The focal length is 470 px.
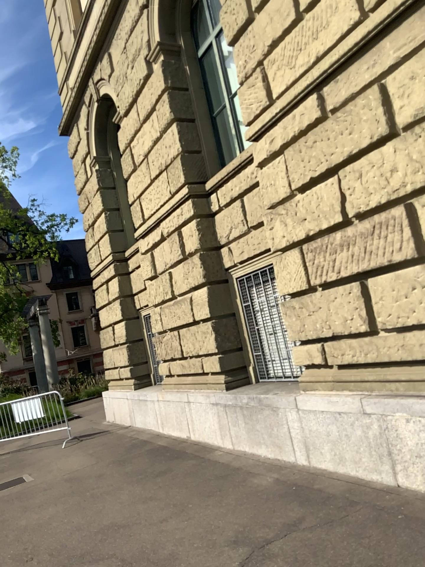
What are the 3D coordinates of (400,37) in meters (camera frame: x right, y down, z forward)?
(1.44, -1.82, 3.57)

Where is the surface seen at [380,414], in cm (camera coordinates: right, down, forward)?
(141, 114, 389)

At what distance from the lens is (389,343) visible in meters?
3.92

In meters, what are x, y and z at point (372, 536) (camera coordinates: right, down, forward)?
(1.06, 1.71, 3.10)

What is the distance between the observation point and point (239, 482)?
4.66 meters

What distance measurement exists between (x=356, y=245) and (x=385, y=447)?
169cm

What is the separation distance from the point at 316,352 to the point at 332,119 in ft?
7.30

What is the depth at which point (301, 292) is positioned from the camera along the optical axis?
482 centimetres

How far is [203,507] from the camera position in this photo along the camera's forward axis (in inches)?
169

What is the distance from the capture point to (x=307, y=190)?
462 cm

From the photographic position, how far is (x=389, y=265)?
12.5 ft

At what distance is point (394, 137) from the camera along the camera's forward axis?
12.1ft

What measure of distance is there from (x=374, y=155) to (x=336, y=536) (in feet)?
9.46

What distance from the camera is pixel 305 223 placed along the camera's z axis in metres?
4.68

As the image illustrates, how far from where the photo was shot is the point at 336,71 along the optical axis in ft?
14.0
